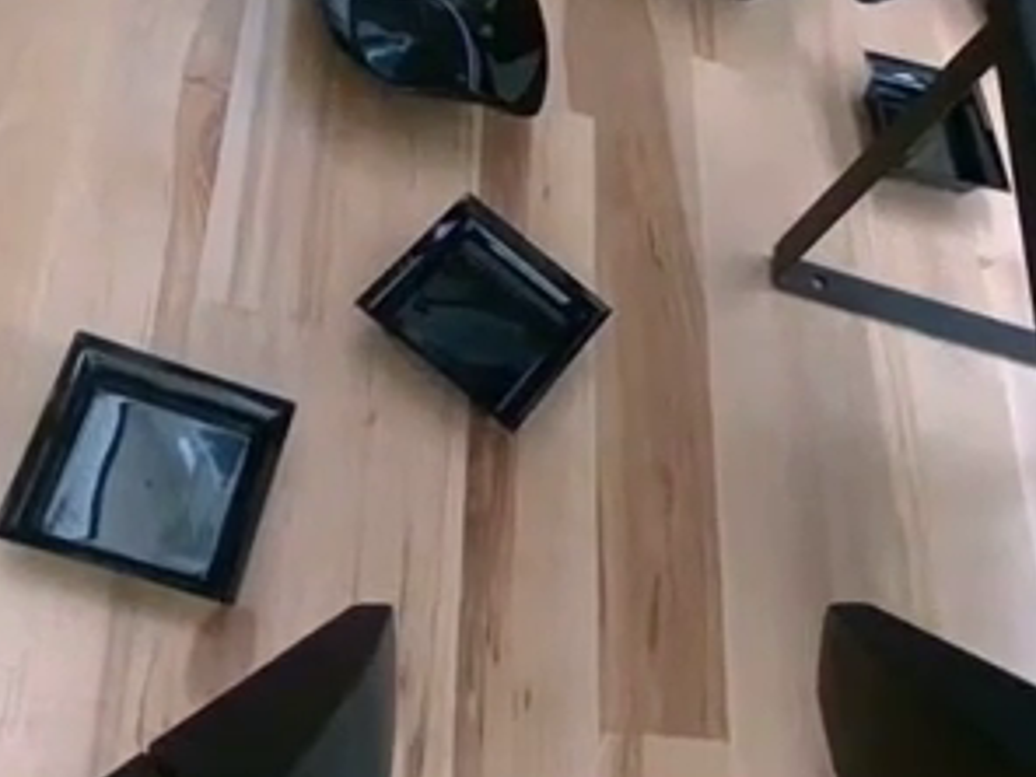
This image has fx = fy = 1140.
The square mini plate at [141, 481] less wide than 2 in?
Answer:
no
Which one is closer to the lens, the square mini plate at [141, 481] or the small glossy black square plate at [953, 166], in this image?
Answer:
square mini plate
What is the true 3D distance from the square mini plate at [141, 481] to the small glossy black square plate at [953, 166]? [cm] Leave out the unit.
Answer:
35.8
